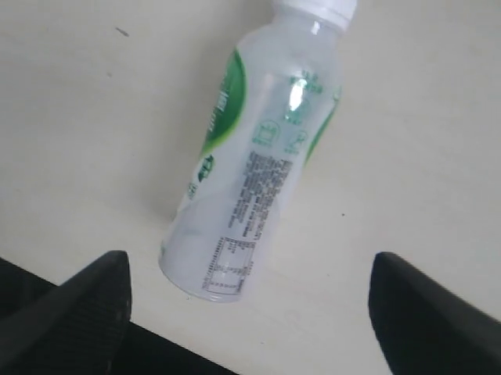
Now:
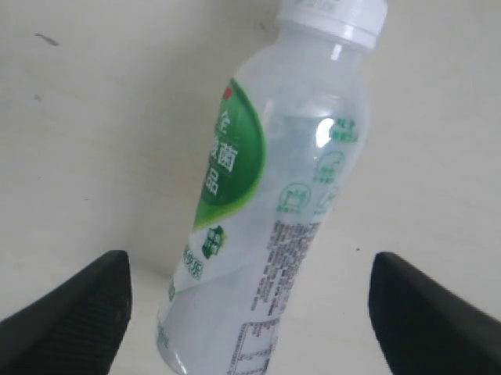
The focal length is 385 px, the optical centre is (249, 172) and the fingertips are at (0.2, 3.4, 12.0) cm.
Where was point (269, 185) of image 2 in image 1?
[247, 120]
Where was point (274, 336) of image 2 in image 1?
[248, 259]
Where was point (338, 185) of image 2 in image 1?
[307, 130]
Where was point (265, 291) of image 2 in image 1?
[241, 212]
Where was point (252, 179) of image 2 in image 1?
[235, 115]
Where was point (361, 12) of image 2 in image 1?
[335, 1]
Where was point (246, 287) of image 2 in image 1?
[224, 205]
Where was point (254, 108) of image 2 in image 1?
[243, 63]
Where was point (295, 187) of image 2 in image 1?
[267, 123]
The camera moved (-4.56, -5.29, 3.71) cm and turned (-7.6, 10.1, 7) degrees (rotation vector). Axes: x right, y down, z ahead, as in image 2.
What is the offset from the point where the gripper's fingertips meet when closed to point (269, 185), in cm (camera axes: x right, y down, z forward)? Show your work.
Same point in image 1: (247, 120)
Lens distortion: small
With the camera's turn undone = (247, 120) rotated by (7.6, -10.1, -7) degrees = (168, 70)
Parallax in y = 70 - 185 = -115 px
Pixels from centre = 70 - 172 = -102 px
Depth = (focal length × move down - pixels from centre × move ahead) / parallax = (385 × (-5.29) - (-102) × 3.71) / (-115) = (-2036.65 - (-378.42)) / (-115) = -1658.23 / (-115) = 14.4 cm
Right of the camera = (x - centre x) × depth / focal length = (269 - 249) × 14.4 / 385 = 0.7 cm
Down from the camera = (y - centre y) × depth / focal length = (185 - 172) × 14.4 / 385 = 0.5 cm
From the fingertips = (right, down, depth) - fingertips = (0.7, 0.5, 14.4) - (0.2, 3.4, 12.0) = (0.5, -2.9, 2.4) cm
Between the fingers? no
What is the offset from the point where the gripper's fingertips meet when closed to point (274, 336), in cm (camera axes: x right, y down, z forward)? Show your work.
Same point in image 1: (248, 259)
Lens distortion: small
With the camera's turn undone = (248, 259) rotated by (7.6, -10.1, -7) degrees = (188, 211)
Parallax in y = 211 - 336 = -125 px
Pixels from centre = 211 - 172 = 39 px
Depth = (focal length × move down - pixels from centre × move ahead) / parallax = (385 × (-5.29) - 39 × 3.71) / (-125) = (-2036.65 - 144.69) / (-125) = -2181.34 / (-125) = 17.5 cm
Right of the camera = (x - centre x) × depth / focal length = (274 - 249) × 17.5 / 385 = 1.1 cm
Down from the camera = (y - centre y) × depth / focal length = (336 - 172) × 17.5 / 385 = 7.5 cm
From the fingertips = (right, down, depth) - fingertips = (1.1, 7.5, 17.5) - (0.2, 3.4, 12.0) = (0.9, 4.1, 5.5) cm
Between the fingers? no
